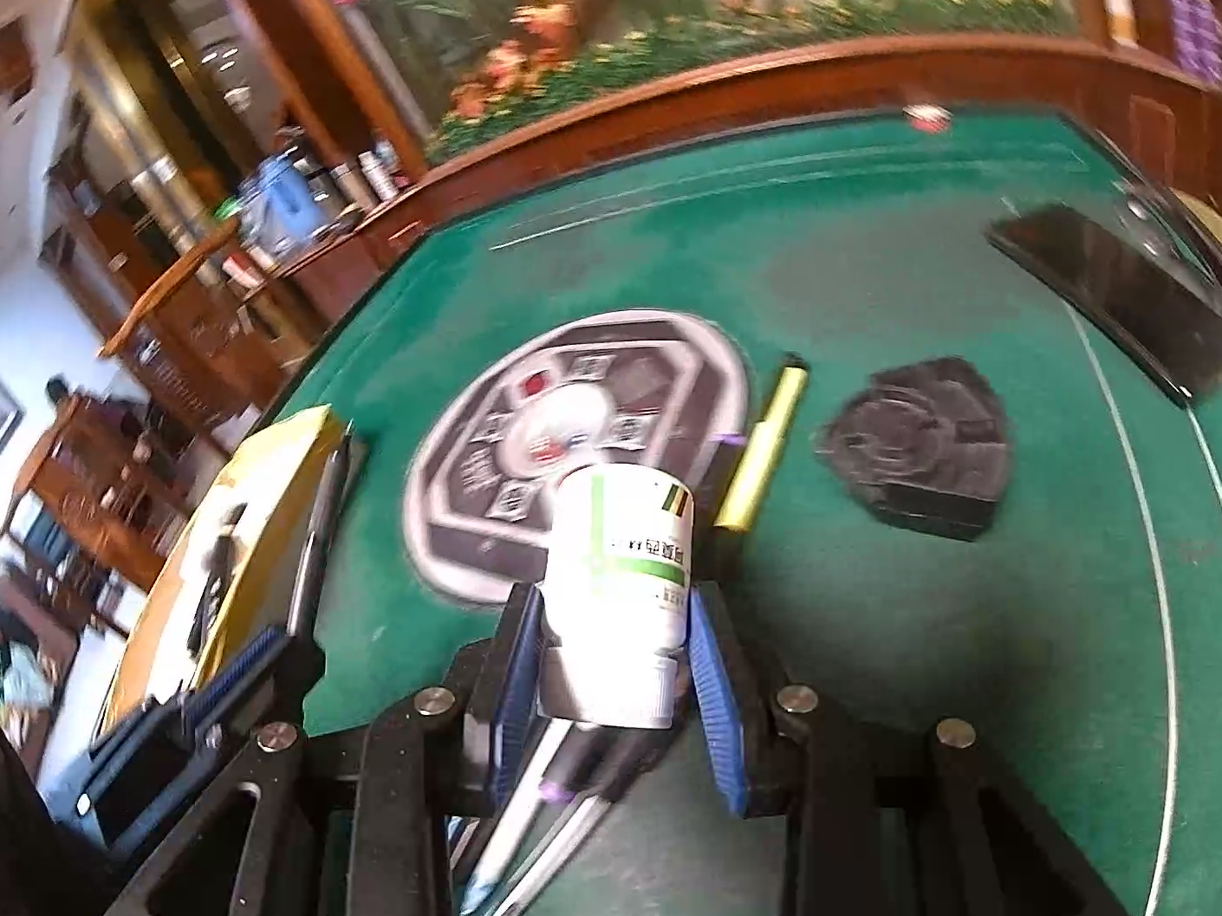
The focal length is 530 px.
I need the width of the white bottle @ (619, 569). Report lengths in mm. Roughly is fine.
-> 32 millimeters
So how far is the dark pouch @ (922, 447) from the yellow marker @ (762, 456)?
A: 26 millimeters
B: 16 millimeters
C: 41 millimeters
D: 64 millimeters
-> D: 64 millimeters
